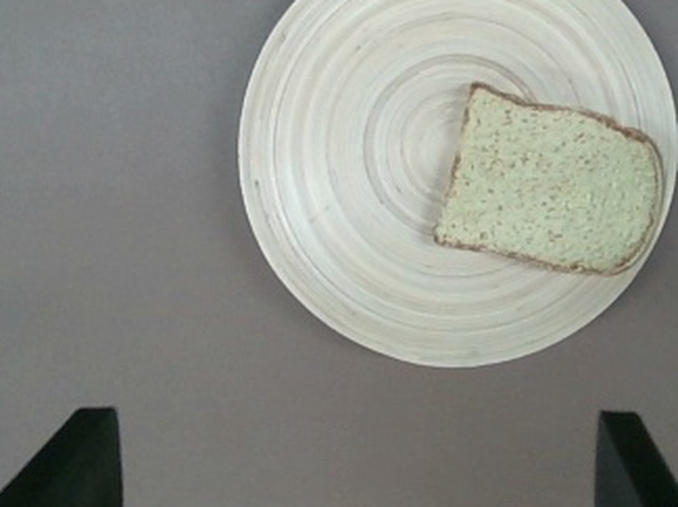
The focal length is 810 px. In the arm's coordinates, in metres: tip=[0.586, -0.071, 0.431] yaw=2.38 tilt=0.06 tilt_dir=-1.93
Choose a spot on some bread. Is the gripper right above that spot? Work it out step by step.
Bread: at (553, 184)
Going straight down, the gripper lands at: (410, 218)
Error right in the picture ≈ 0.100 m
Error up in the picture ≈ 0.025 m
Picture right, in the arm's axes = (cos(yaw), sin(yaw)) = (cos(2.38), sin(2.38)) = (-0.724, 0.690)
Picture up, in the arm's axes = (-sin(yaw), cos(yaw)) = (-0.690, -0.724)
Move = error right × picture right + error up × picture up = 0.100 × (-0.724, 0.690) + 0.025 × (-0.690, -0.724) = (-0.090, 0.051) m
Target = tip + move = (0.586, -0.071) + (-0.090, 0.051) = (0.496, -0.020) m
Length of the move = √((-0.090)² + 0.051²) = 0.103 m
Lined up (within 0.02 m)? 0.103 ≥ 0.02, so no
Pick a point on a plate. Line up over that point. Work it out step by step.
Plate: at (372, 59)
Going straight down, the gripper lands at: (410, 218)
Error right in the picture ≈ -0.025 m
Error up in the picture ≈ 0.114 m
Picture right, in the arm's axes = (cos(yaw), sin(yaw)) = (cos(2.38), sin(2.38)) = (-0.724, 0.690)
Picture up, in the arm's axes = (-sin(yaw), cos(yaw)) = (-0.690, -0.724)
Move = error right × picture right + error up × picture up = -0.025 × (-0.724, 0.690) + 0.114 × (-0.690, -0.724) = (-0.061, -0.100) m
Target = tip + move = (0.586, -0.071) + (-0.061, -0.100) = (0.525, -0.171) m
Length of the move = √((-0.061)² + (-0.100)²) = 0.117 m
Lined up before the move (within 0.02 m)? 0.117 ≥ 0.02, so no
